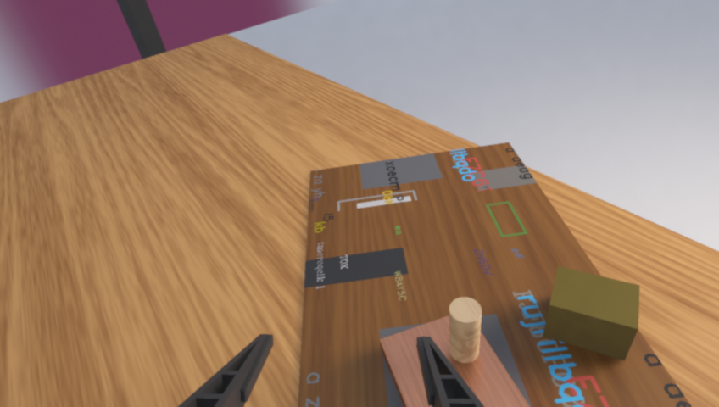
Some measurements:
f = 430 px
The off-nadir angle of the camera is 53°.
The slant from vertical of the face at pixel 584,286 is 90°.
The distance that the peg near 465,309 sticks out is 1.8 inches.
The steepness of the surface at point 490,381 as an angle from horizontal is 0°.
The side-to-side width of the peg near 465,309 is 0.8 inches.
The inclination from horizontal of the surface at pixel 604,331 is 90°.
